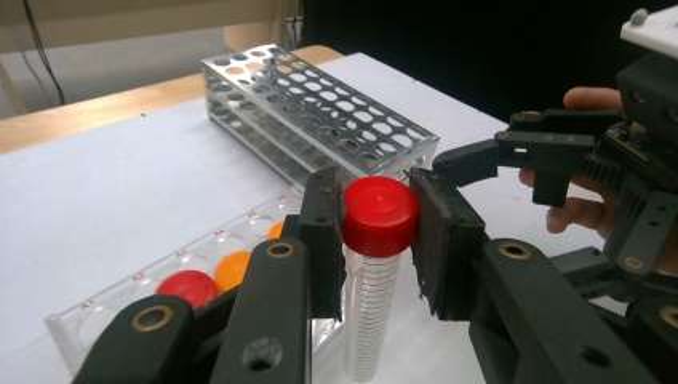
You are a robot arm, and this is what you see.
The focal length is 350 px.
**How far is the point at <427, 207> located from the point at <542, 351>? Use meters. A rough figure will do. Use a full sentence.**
As the crow flies, the point at <427, 207> to the point at <542, 351> is 0.05 m.

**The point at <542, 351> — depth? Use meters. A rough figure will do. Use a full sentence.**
In this image, the depth of the point at <542, 351> is roughly 0.05 m.

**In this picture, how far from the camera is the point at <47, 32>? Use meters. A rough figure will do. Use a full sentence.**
As far as I can tell, the point at <47, 32> is 1.20 m from the camera.

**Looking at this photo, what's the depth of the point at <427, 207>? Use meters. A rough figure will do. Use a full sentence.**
The point at <427, 207> has a depth from the camera of 0.09 m.

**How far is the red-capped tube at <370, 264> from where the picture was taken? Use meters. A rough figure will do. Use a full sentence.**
The red-capped tube at <370, 264> is at a depth of 0.10 m.

